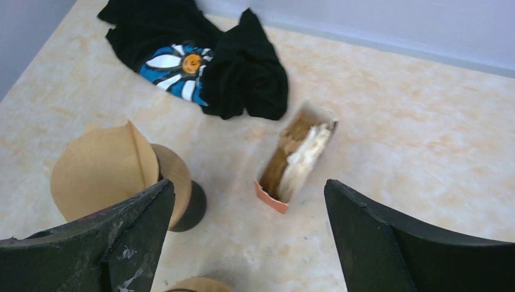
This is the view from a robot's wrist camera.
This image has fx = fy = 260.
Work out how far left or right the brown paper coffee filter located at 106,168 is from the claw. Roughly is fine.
Left by 0.16 metres.
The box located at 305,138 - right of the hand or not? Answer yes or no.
Yes.
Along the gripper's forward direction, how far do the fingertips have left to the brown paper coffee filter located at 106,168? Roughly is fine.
0.08 metres.
